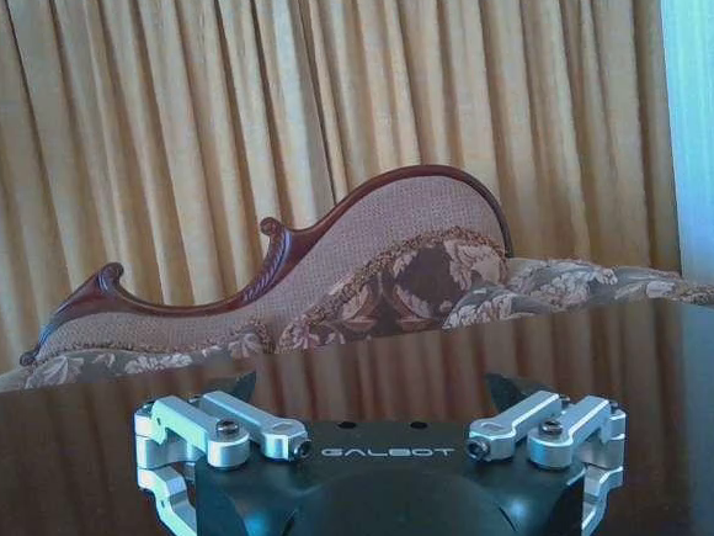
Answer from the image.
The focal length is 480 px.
### Find the depth of the spot at (472,123).
From where the picture was taken, the spot at (472,123) is about 2.17 m away.

### distance from camera to the spot at (570,333)?
From where the picture was taken, the spot at (570,333) is about 0.44 m away.

### From this vantage point, how far off is the spot at (411,287)?
From the lens, the spot at (411,287) is about 1.36 m away.

### Range to the spot at (646,28)?
Seen from the camera, the spot at (646,28) lies at a depth of 2.15 m.

### Depth to the spot at (314,5), please.
Seen from the camera, the spot at (314,5) lies at a depth of 2.07 m.

### Please determine how far apart the spot at (472,123) and the spot at (646,28) are.
The spot at (472,123) and the spot at (646,28) sit about 0.88 m from each other.

### What is the distance between the camera and the spot at (137,73)?
The depth at the spot at (137,73) is 2.03 m.

